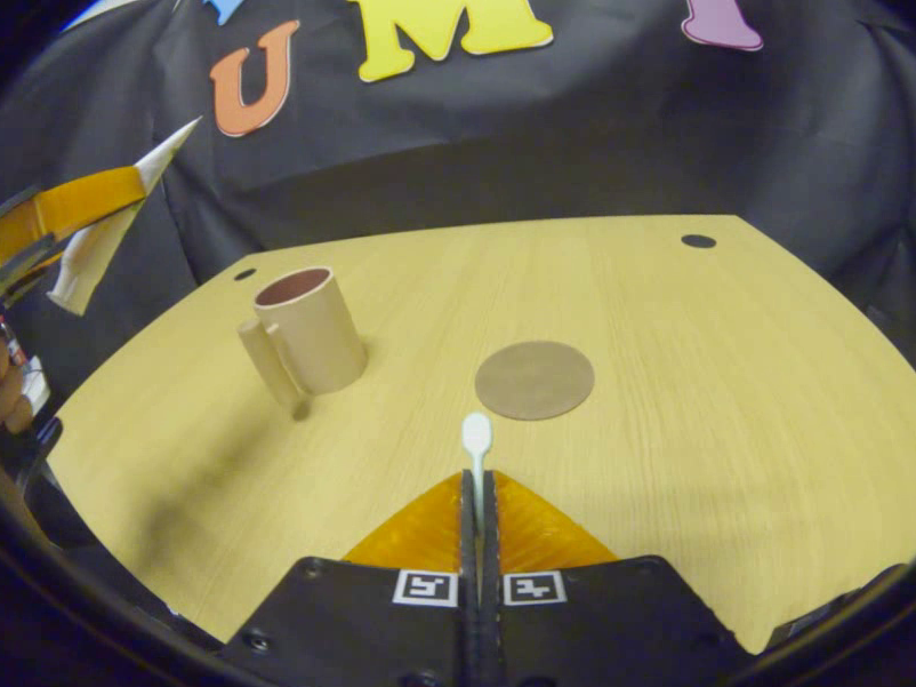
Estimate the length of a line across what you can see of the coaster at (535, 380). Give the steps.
Real size ≈ 9.5 cm
Opposite edges: (474, 380), (594, 380)
Size in the image = 594 - 474 = 120 px
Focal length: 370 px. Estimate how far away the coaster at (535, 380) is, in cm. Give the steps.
Depth = focal length · real size / size in the image = 370 · 9.5 / 120 = 29.3 cm
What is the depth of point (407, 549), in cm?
8.7
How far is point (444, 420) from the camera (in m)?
0.256
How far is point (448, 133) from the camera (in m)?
0.567
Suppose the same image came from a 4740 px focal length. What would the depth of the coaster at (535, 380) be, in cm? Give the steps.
Depth = focal length · real size / size in the image = 4740 · 9.5 / 120 = 375.2 cm
